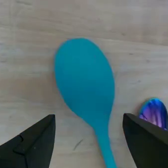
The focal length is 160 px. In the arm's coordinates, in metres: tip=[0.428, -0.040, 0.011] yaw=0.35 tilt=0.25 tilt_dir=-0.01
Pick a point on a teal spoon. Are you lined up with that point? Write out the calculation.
Teal spoon: pixel (85, 89)
Where the gripper would land: (84, 112)
Error right in the image ~ 0.001 m
Error up in the image ~ 0.018 m
Image right, in the arm's axes = (cos(yaw), sin(yaw)) = (cos(0.35), sin(0.35)) = (0.939, 0.343)
Image up, in the arm's axes = (-sin(yaw), cos(yaw)) = (-0.343, 0.939)
Move = error right * image right + error up * image up = 0.001 * (0.939, 0.343) + 0.018 * (-0.343, 0.939) = (-0.005, 0.017) m
Goal = tip + move = (0.428, -0.040) + (-0.005, 0.017) = (0.423, -0.023) m
Length of the move = sqrt((-0.005)**2 + 0.017**2) = 0.018 m
Lined up (within 0.02 m)? 0.018 < 0.02, so yes
